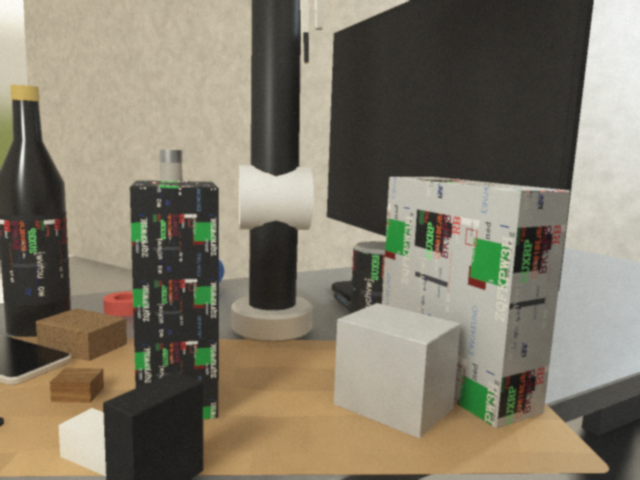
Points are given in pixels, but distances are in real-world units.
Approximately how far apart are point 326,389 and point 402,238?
0.178 m

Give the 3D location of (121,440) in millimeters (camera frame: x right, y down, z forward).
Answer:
(-128, 129, 335)

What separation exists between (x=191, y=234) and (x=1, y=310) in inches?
18.43

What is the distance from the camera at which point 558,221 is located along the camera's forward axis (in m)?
0.455

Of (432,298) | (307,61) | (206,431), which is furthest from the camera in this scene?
(432,298)

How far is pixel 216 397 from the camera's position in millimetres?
460

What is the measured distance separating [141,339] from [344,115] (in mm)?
680

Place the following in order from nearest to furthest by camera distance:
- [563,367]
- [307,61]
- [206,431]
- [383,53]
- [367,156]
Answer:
[307,61] → [206,431] → [563,367] → [383,53] → [367,156]

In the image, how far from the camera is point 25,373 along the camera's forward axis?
0.520 metres

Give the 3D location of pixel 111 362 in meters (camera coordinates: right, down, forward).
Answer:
(-0.230, 0.135, 0.573)

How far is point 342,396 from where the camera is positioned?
1.602 ft

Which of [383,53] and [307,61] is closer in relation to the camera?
[307,61]

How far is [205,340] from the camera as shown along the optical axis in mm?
448

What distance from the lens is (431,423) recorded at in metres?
0.458

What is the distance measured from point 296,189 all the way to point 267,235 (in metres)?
0.068

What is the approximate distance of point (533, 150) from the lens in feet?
1.895

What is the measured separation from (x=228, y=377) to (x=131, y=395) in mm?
202

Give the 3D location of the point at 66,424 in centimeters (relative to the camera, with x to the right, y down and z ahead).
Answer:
(-19.3, 14.1, 39.7)

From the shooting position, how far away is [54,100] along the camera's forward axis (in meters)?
4.475

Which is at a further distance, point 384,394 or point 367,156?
point 367,156

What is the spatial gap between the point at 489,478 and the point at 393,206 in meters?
1.429

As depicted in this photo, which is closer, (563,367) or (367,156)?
(563,367)

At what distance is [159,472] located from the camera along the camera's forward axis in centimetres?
35.1
